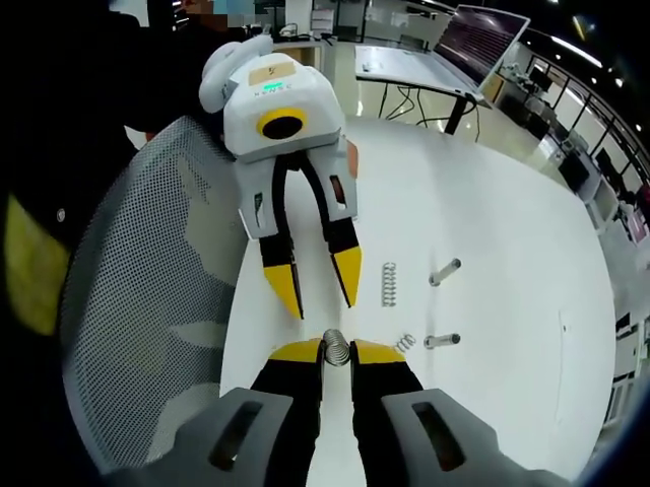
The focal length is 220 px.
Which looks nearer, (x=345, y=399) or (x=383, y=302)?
(x=345, y=399)

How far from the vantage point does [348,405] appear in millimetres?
183

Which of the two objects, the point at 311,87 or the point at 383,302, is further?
the point at 383,302

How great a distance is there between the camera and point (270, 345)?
21.2 cm

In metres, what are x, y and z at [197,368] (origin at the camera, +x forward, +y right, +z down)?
(0.192, -0.164, 0.148)

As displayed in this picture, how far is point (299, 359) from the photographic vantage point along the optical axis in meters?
0.084

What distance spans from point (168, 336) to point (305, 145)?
0.231 m

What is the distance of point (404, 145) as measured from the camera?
0.387m

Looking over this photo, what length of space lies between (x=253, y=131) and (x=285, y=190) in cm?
21.8

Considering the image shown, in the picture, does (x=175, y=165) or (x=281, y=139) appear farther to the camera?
(x=175, y=165)

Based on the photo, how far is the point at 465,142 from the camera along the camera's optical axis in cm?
42.4

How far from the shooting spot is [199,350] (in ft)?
0.668

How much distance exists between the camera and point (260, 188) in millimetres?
146

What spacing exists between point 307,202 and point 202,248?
158mm

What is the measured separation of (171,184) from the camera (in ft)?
0.572

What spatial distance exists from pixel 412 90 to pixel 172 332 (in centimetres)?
315.3

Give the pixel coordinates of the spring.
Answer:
[333, 346]

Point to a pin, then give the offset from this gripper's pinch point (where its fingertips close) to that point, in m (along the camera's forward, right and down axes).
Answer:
[445, 271], offset (0.094, 0.124, -0.034)

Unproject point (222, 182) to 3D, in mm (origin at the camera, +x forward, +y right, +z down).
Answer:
(246, -143, -86)
